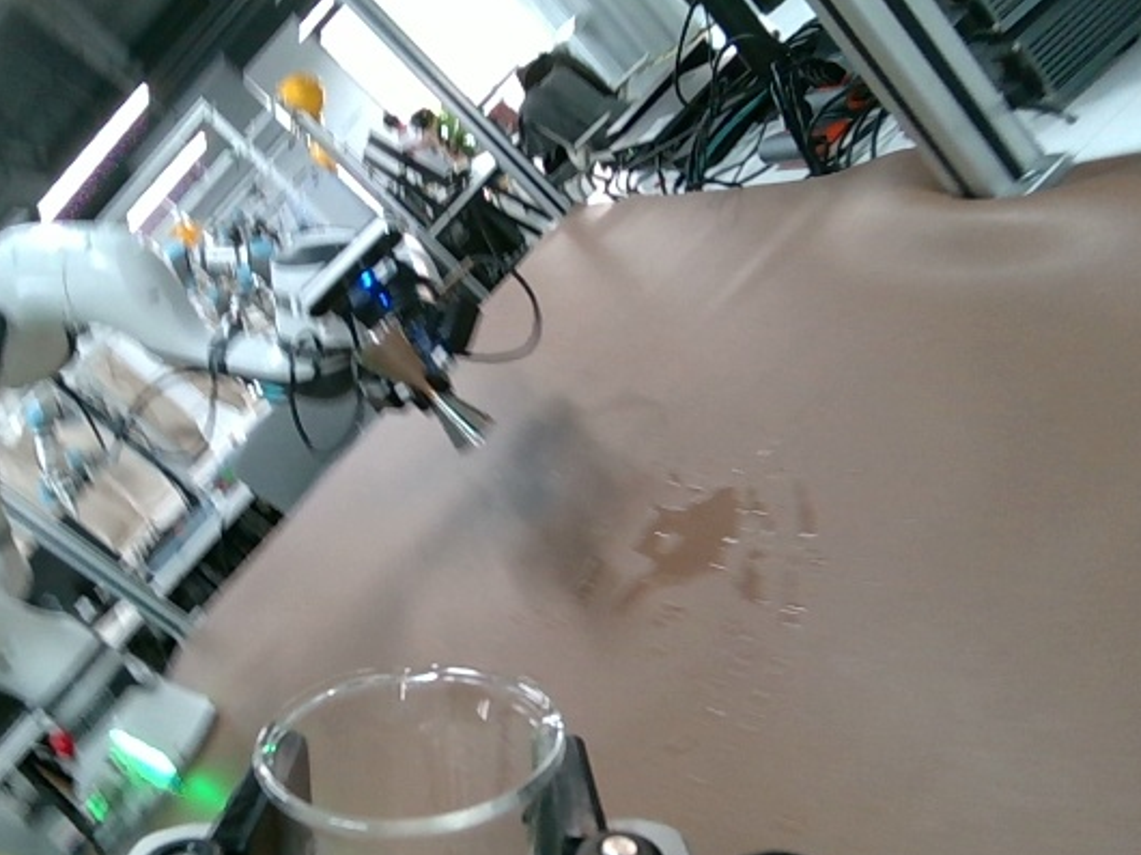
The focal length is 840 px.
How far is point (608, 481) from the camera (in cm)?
70.2
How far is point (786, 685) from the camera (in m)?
0.403
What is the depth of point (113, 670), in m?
1.054
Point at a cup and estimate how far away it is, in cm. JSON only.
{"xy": [423, 832], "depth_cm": 12.1}
